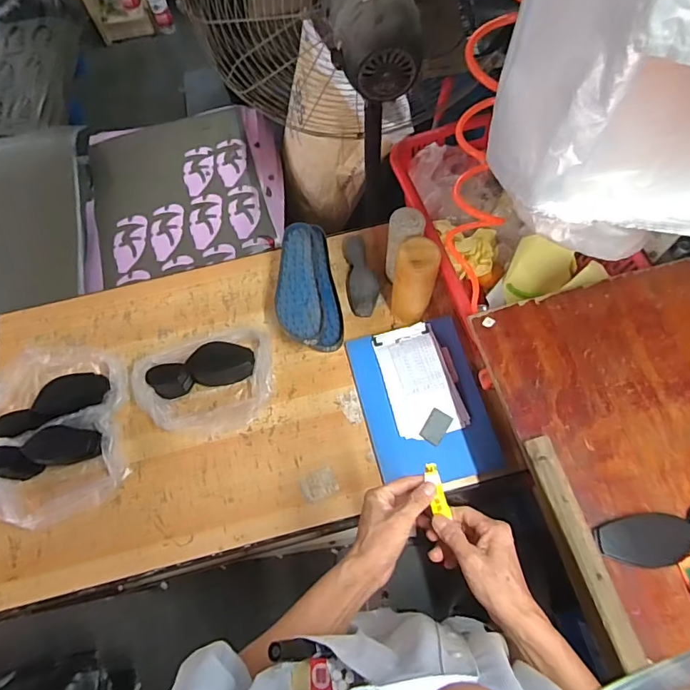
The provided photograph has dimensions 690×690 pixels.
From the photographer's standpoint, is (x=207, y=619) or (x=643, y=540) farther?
(x=207, y=619)

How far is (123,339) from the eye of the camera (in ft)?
3.38

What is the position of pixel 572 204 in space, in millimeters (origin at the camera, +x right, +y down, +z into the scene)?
(207, -128, 433)

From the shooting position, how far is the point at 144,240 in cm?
158.4

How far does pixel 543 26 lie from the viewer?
40.9 centimetres

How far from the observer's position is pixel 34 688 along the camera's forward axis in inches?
44.19

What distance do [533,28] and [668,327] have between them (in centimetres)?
53.9

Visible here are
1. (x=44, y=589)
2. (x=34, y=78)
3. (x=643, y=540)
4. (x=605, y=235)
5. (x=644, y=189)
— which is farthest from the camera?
(x=34, y=78)

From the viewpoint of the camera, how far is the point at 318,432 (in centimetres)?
92.3

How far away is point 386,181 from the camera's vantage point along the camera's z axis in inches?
45.32

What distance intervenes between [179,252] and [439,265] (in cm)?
102.2

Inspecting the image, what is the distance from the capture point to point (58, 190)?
1550mm

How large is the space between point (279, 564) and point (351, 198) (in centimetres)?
121.6

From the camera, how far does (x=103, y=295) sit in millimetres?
1071

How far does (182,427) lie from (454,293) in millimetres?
571

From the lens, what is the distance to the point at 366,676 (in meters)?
0.35

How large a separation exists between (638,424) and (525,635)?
367 mm

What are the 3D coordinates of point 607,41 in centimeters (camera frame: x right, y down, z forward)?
(19.3, -22.3, 35.1)

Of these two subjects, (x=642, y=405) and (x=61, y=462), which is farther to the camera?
(x=61, y=462)

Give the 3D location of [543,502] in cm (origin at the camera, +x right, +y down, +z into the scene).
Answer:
(27.2, 21.6, 65.3)

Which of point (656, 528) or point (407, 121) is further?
point (407, 121)

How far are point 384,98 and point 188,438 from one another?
0.73 meters

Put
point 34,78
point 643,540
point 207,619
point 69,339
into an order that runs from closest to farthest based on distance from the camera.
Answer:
point 643,540 < point 69,339 < point 207,619 < point 34,78
